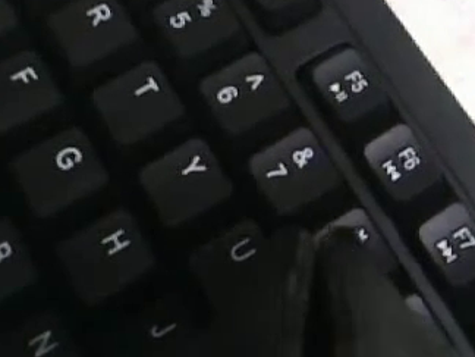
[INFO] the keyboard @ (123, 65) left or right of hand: Left
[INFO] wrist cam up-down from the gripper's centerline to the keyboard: 1.3 inches up
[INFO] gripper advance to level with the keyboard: 1.6 inches
